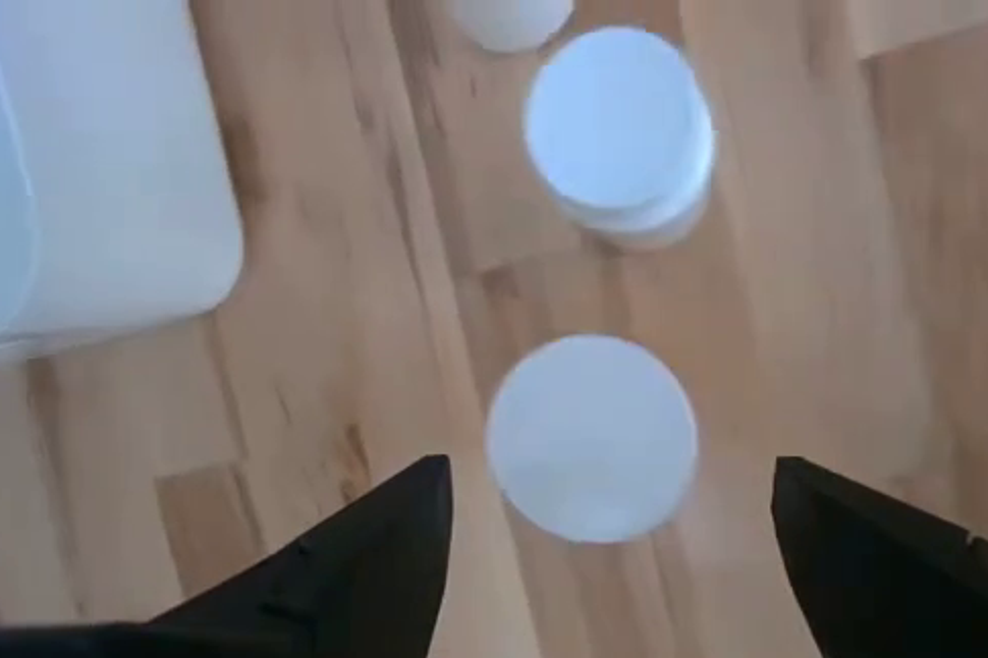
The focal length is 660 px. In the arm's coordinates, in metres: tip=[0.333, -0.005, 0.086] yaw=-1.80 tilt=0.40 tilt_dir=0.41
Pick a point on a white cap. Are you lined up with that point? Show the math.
White cap: at (591, 430)
Where the gripper would land: (645, 449)
Gap right in the picture: about -0.011 m
Gap up in the picture: about 0.005 m
Picture right, in the arm's axes = (cos(yaw), sin(yaw)) = (cos(-1.80), sin(-1.80)) = (-0.227, -0.974)
Picture up, in the arm's axes = (-sin(yaw), cos(yaw)) = (0.974, -0.227)
Move = gap right * picture right + gap up * picture up = -0.011 * (-0.227, -0.974) + 0.005 * (0.974, -0.227) = (0.007, 0.010) m
New position = tip + move = (0.333, -0.005) + (0.007, 0.010) = (0.340, 0.005) m
Distance to move = sqrt(0.007^2 + 0.010^2) = 0.012 m
Lined up (within 0.02 m)? 0.012 < 0.02, so yes
